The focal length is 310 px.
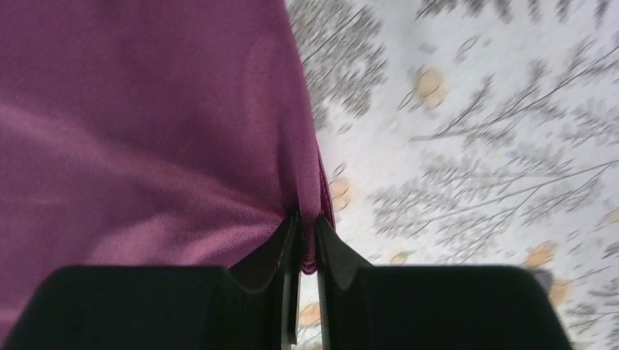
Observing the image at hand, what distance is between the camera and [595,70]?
14.4 centimetres

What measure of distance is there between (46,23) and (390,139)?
13.9 cm

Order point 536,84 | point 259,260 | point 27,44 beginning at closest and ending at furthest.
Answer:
point 259,260 → point 27,44 → point 536,84

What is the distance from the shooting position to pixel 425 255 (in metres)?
0.174

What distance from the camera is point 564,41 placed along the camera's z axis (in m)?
0.136

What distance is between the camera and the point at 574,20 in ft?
0.436

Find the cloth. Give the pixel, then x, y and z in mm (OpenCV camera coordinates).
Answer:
(146, 132), at (-68, -19, 129)

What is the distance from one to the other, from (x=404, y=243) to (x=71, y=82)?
167 millimetres

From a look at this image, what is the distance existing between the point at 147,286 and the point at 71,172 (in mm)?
136

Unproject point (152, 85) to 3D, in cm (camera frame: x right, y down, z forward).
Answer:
(-6.2, -3.6, 12.2)

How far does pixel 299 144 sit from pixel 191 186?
2.06 inches

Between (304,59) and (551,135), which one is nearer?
(304,59)

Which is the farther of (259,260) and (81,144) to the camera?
(81,144)

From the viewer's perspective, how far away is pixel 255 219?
15.1 centimetres

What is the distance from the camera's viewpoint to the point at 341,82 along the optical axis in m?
0.129

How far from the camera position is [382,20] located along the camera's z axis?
122 millimetres

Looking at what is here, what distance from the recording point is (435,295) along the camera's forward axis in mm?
32

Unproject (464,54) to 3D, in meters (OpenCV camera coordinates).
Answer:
(0.065, -0.053, 0.132)
